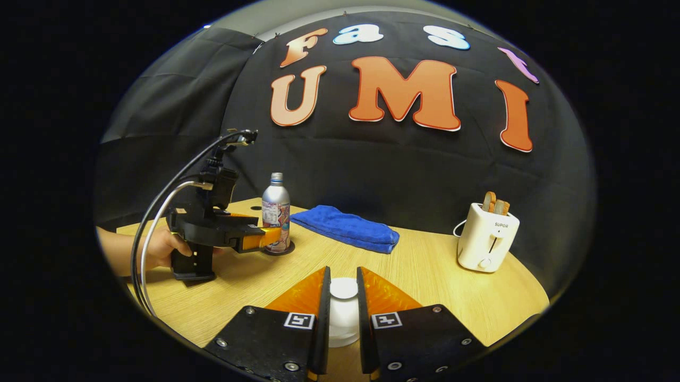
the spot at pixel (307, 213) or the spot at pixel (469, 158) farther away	spot at pixel (307, 213)
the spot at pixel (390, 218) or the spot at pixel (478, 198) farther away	spot at pixel (390, 218)
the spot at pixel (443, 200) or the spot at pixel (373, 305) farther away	spot at pixel (443, 200)
